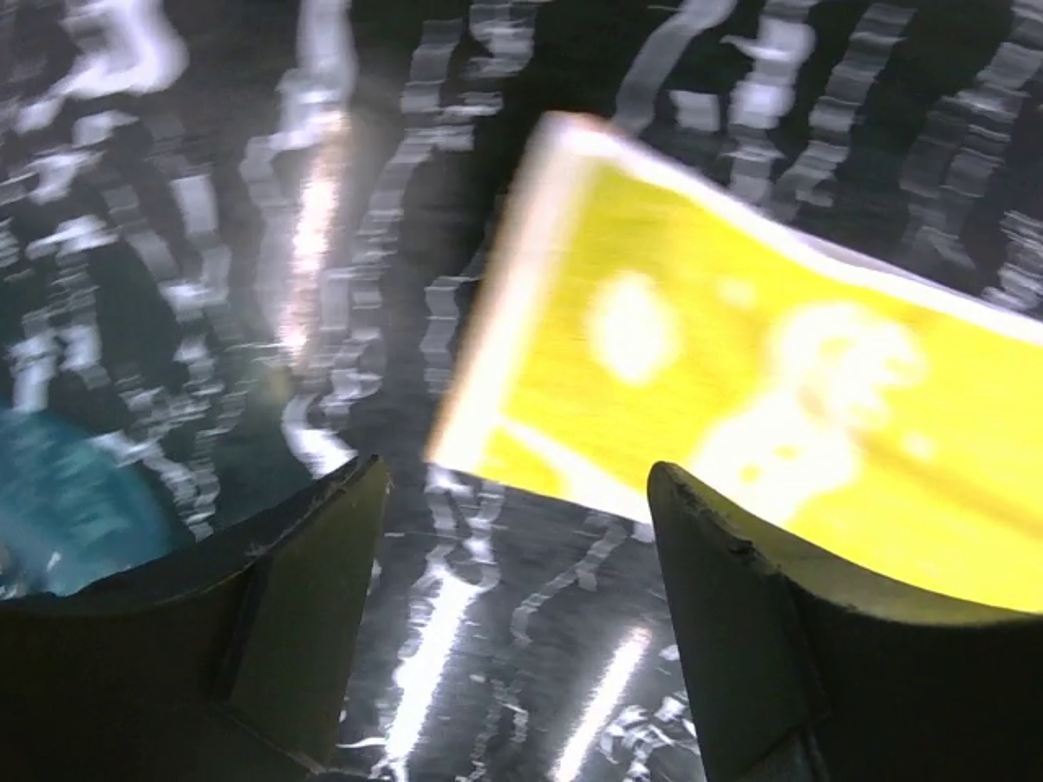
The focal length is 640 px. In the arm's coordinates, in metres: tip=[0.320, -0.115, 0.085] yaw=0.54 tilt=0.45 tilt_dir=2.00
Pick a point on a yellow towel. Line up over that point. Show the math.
Yellow towel: pixel (654, 325)
Spot straight below the gripper: (506, 362)
Offset right in the picture: about 0.049 m
Offset up in the picture: about 0.015 m
Picture right, in the arm's axes = (cos(yaw), sin(yaw)) = (cos(0.54), sin(0.54)) = (0.858, 0.514)
Picture up, in the arm's axes = (-sin(yaw), cos(yaw)) = (-0.514, 0.858)
Move = offset right * picture right + offset up * picture up = 0.049 * (0.858, 0.514) + 0.015 * (-0.514, 0.858) = (0.034, 0.038) m
New position = tip + move = (0.320, -0.115) + (0.034, 0.038) = (0.354, -0.077) m
Distance to move = sqrt(0.034^2 + 0.038^2) = 0.051 m
Lined up before moving (within 0.02 m)? 0.051 >= 0.02, so no
